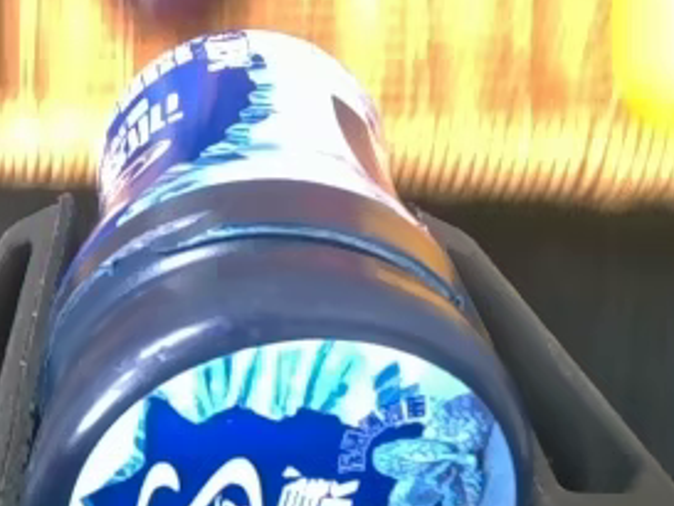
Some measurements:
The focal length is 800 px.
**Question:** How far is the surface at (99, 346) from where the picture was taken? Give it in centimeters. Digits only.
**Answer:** 6.9

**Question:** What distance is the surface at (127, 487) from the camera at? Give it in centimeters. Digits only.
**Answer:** 6.6

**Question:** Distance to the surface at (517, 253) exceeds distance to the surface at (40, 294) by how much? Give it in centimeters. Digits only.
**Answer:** 15.7

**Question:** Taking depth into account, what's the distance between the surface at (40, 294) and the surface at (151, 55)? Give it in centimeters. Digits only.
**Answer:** 16.3

